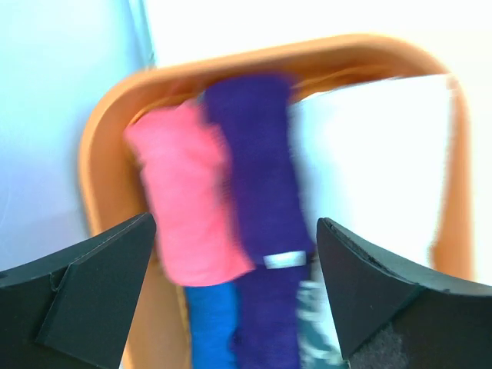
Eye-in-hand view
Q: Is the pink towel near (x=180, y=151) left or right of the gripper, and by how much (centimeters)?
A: It's 4.6 centimeters left.
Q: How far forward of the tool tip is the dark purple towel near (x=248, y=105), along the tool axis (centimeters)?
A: 10.8 centimeters from the fingertips.
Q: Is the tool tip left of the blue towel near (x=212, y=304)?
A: No
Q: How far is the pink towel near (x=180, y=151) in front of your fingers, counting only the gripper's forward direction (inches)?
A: Around 3.5 inches forward.
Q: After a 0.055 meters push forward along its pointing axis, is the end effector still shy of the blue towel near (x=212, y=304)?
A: No
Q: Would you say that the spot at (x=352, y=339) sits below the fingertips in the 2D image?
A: Yes.
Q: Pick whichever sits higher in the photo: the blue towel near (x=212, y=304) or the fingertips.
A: The fingertips are higher in the photo.
